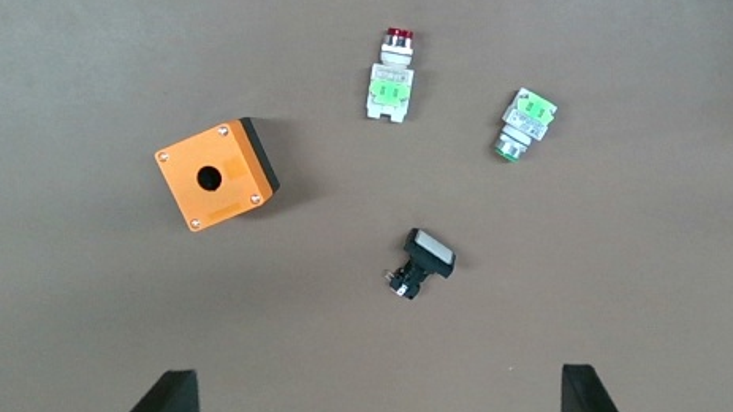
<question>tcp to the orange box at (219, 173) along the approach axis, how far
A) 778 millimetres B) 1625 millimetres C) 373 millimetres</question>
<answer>C)</answer>
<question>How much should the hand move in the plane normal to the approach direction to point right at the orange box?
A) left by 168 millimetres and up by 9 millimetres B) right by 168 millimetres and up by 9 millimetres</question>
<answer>A)</answer>
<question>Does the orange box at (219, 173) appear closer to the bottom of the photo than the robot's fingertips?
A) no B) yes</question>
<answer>A)</answer>
